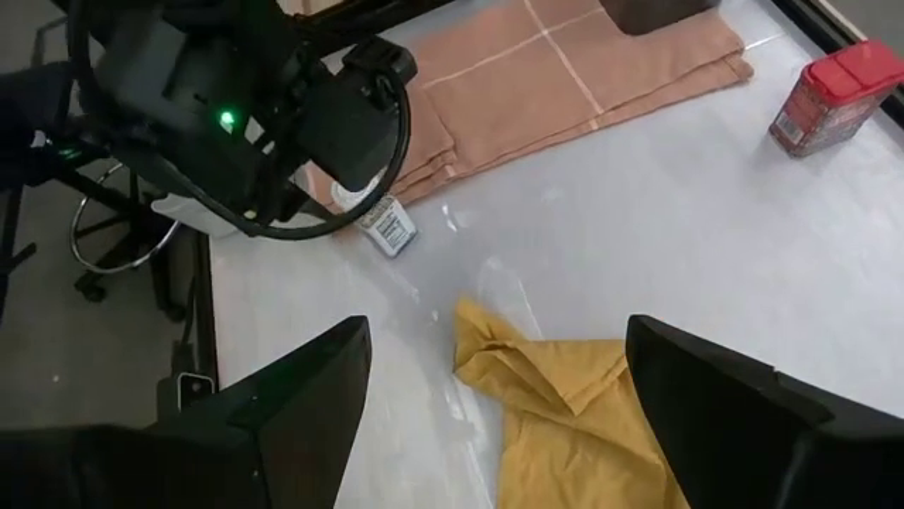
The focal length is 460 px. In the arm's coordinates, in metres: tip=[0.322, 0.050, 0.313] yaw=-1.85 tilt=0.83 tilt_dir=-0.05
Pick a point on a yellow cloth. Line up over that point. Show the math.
Yellow cloth: at (582, 453)
Going straight down, the gripper lands at: (564, 435)
Gap right in the image ≈ 0.013 m
Gap up in the image ≈ -0.014 m
Image right, in the arm's axes = (cos(yaw), sin(yaw)) = (cos(-1.85), sin(-1.85)) = (-0.276, -0.961)
Image up, in the arm's axes = (-sin(yaw), cos(yaw)) = (0.961, -0.276)
Move = gap right × image right + gap up × image up = 0.013 × (-0.276, -0.961) + (-0.014) × (0.961, -0.276) = (-0.017, -0.009) m
Target = tip + move = (0.322, 0.050) + (-0.017, -0.009) = (0.305, 0.041) m
Distance to move = √((-0.017)² + (-0.009)²) = 0.019 m
Already lined up (within 0.02 m)? 0.019 < 0.02, so yes
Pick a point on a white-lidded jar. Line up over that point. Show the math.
White-lidded jar: at (387, 225)
Going straight down, the gripper lands at: (564, 435)
Gap right in the image ≈ -0.157 m
Gap up in the image ≈ 0.198 m
Image right, in the arm's axes = (cos(yaw), sin(yaw)) = (cos(-1.85), sin(-1.85)) = (-0.276, -0.961)
Image up, in the arm's axes = (-sin(yaw), cos(yaw)) = (0.961, -0.276)
Move = gap right × image right + gap up × image up = -0.157 × (-0.276, -0.961) + 0.198 × (0.961, -0.276) = (0.234, 0.096) m
Target = tip + move = (0.322, 0.050) + (0.234, 0.096) = (0.556, 0.146) m
Distance to move = √(0.234² + 0.096²) = 0.253 m
Already lined up (within 0.02 m)? 0.253 ≥ 0.02, so no
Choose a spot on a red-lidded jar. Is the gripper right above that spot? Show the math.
Red-lidded jar: at (845, 84)
Going straight down, the gripper lands at: (564, 435)
Gap right in the image ≈ 0.252 m
Gap up in the image ≈ 0.257 m
Image right, in the arm's axes = (cos(yaw), sin(yaw)) = (cos(-1.85), sin(-1.85)) = (-0.276, -0.961)
Image up, in the arm's axes = (-sin(yaw), cos(yaw)) = (0.961, -0.276)
Move = gap right × image right + gap up × image up = 0.252 × (-0.276, -0.961) + 0.257 × (0.961, -0.276) = (0.177, -0.313) m
Target = tip + move = (0.322, 0.050) + (0.177, -0.313) = (0.499, -0.263) m
Distance to move = √(0.177² + (-0.313)²) = 0.360 m
Lined up (within 0.02 m)? 0.360 ≥ 0.02, so no
